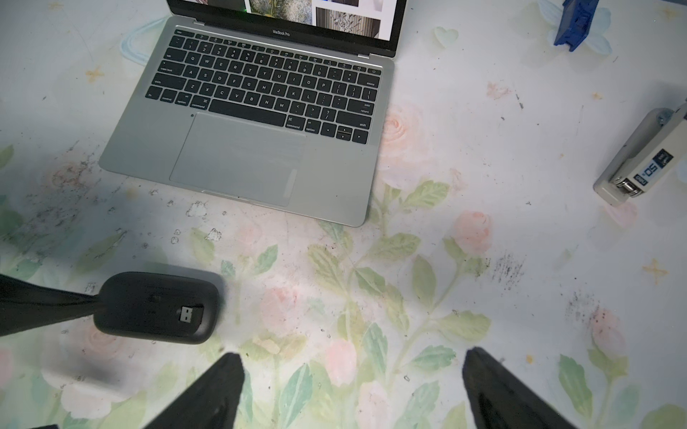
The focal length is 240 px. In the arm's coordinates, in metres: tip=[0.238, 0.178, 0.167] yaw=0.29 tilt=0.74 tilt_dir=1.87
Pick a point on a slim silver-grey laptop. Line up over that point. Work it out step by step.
Slim silver-grey laptop: pixel (334, 178)
Where the gripper would land: (348, 318)
Gap right in the image ≈ -0.017 m
Gap up in the image ≈ 0.143 m
Image right, in the arm's axes = (cos(yaw), sin(yaw)) = (cos(0.29), sin(0.29)) = (0.958, 0.286)
Image up, in the arm's axes = (-sin(yaw), cos(yaw)) = (-0.286, 0.958)
Move = gap right × image right + gap up × image up = -0.017 × (0.958, 0.286) + 0.143 × (-0.286, 0.958) = (-0.057, 0.132) m
Target = tip + move = (0.238, 0.178) + (-0.057, 0.132) = (0.181, 0.310) m
Length of the move = √((-0.057)² + 0.132²) = 0.144 m
Lined up before the move (within 0.02 m)? 0.144 ≥ 0.02, so no
